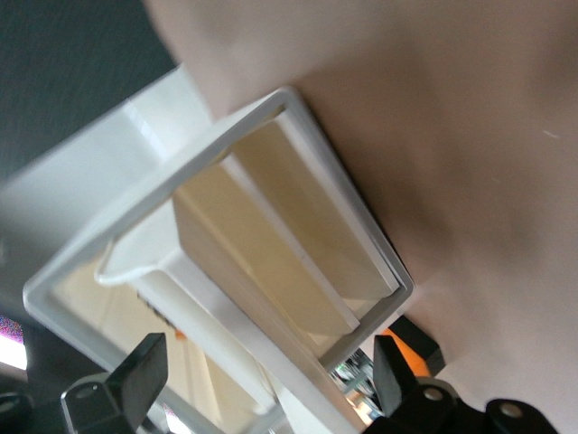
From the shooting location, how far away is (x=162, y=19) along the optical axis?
0.560 metres

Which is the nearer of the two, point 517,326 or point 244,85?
point 517,326

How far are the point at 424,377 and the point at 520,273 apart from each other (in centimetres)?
14.5

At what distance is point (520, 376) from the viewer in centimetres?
34.3

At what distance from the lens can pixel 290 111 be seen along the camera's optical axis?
0.324m

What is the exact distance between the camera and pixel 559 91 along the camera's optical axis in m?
0.138

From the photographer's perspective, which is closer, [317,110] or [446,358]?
[317,110]

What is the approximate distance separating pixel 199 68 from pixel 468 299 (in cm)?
51.4

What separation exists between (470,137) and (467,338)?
287 millimetres

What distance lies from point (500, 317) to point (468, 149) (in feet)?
0.585

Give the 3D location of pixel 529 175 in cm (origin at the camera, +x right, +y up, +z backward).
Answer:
(12.1, 2.3, -17.6)

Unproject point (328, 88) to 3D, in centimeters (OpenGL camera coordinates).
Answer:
(2.9, 10.7, -28.2)

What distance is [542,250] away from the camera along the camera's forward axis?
20.4 centimetres

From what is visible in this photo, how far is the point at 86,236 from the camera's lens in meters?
0.333

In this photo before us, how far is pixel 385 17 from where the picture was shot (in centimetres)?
18.5

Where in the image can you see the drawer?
[298,235]

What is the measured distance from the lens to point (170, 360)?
408mm

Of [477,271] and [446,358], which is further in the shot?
[446,358]
